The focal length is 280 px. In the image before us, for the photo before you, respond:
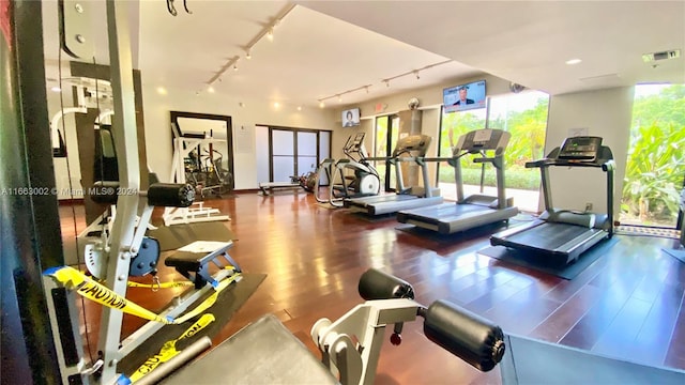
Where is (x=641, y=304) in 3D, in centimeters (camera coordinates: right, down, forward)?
(234, 87, 219)

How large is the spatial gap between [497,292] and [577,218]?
2.62 metres

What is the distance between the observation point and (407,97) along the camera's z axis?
7.76 metres

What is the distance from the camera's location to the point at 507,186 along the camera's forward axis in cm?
628

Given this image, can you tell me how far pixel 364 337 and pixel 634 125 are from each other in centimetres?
618

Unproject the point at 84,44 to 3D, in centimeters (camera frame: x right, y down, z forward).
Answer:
(-92, -53, 100)

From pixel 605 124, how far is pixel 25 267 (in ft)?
22.0

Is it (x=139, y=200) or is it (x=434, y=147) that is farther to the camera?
(x=434, y=147)

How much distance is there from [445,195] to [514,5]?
551 cm

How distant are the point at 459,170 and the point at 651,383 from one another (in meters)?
3.96

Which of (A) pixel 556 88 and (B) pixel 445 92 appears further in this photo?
(B) pixel 445 92

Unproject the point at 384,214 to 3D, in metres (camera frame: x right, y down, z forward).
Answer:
(0.80, 0.42, 5.29)

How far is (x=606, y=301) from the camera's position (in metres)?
2.23

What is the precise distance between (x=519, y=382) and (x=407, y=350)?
22.3 inches

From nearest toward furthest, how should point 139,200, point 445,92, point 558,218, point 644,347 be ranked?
1. point 139,200
2. point 644,347
3. point 558,218
4. point 445,92

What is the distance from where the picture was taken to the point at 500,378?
1453 mm

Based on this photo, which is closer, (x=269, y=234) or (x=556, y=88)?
(x=269, y=234)

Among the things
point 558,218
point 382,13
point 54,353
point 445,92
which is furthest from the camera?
point 445,92

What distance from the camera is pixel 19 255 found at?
47cm

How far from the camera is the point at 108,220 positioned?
54.5 inches

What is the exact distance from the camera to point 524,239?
329cm

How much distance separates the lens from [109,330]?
3.91ft

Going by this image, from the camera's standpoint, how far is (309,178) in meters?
8.57
